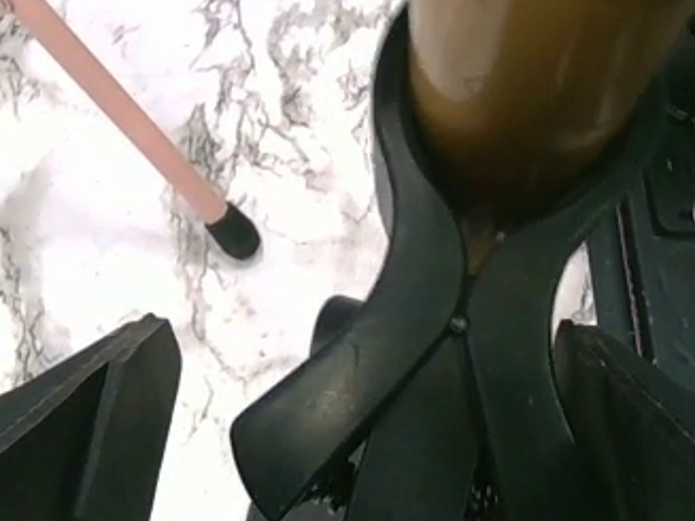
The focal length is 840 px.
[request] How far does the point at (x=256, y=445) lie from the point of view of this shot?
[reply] 0.111 m
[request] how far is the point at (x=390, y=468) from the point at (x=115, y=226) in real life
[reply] 0.333 m
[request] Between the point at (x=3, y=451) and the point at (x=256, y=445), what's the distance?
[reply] 0.033 m
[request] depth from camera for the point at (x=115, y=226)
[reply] 0.422 m
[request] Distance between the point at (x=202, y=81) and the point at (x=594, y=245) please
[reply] 0.231 m
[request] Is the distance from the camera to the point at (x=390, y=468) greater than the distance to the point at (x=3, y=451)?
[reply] yes
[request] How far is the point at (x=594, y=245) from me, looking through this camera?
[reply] 0.435 m
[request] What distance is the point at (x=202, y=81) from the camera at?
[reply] 0.465 m
